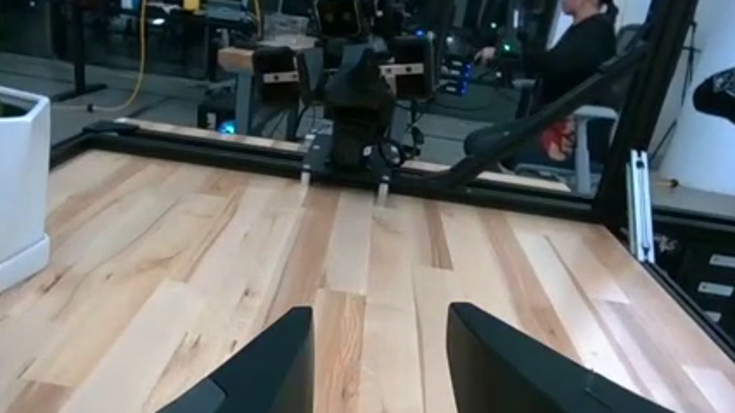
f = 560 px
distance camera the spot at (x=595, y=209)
78.8 cm
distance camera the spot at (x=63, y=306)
40.8 cm
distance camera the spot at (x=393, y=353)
42.2 cm
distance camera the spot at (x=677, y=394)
43.2 cm
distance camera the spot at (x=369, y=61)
57.0 cm
